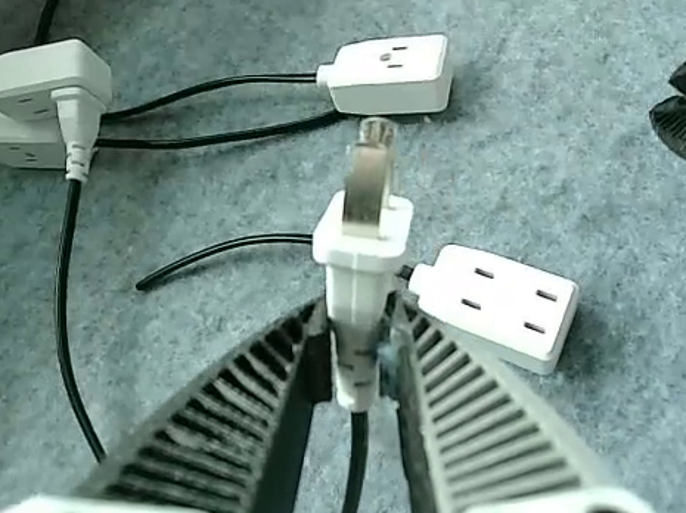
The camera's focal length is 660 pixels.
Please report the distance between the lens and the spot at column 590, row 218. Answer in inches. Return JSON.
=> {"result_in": 9.6}
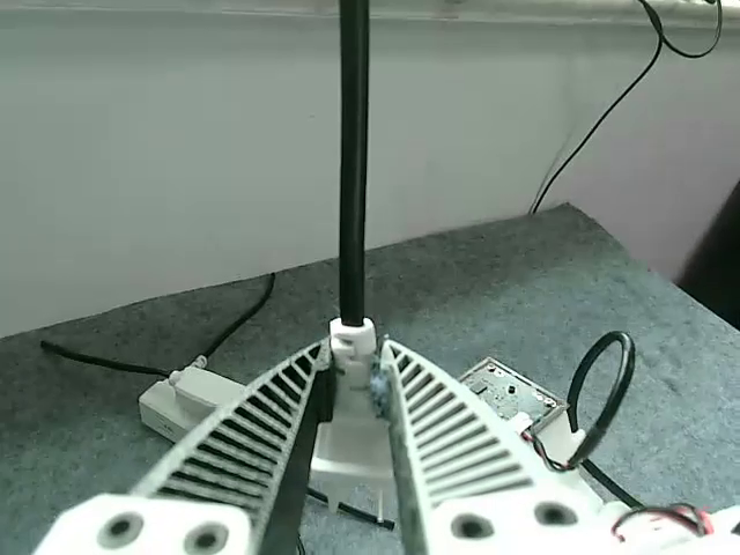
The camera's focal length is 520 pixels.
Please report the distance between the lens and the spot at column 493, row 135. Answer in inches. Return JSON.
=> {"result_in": 22.3}
